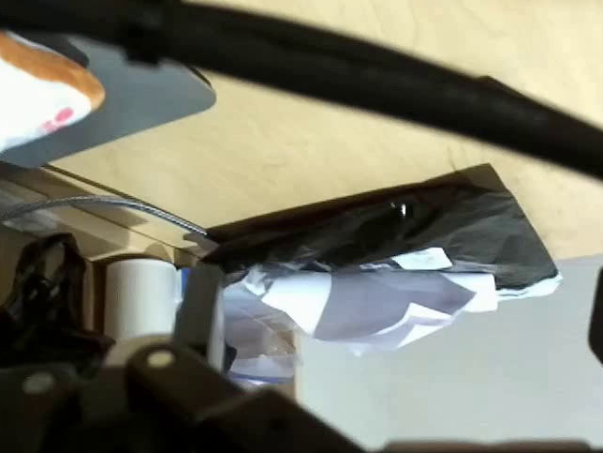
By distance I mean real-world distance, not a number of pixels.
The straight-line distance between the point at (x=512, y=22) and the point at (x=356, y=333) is 368 millimetres.
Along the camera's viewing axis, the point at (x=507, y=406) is 1380 millimetres out.
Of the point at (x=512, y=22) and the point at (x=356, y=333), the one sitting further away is the point at (x=356, y=333).
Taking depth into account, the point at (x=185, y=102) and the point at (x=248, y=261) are 247 millimetres apart.
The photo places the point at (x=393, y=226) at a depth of 554 millimetres.
